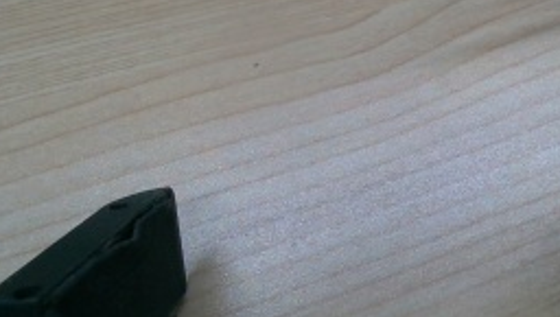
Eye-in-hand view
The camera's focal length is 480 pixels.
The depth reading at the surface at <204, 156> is 12 centimeters.
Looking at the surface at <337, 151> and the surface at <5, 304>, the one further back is the surface at <337, 151>.
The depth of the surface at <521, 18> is 13 centimeters.
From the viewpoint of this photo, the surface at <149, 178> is 12 centimeters away.
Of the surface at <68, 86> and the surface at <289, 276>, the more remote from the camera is the surface at <68, 86>.
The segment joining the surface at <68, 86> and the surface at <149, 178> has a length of 4 centimeters.
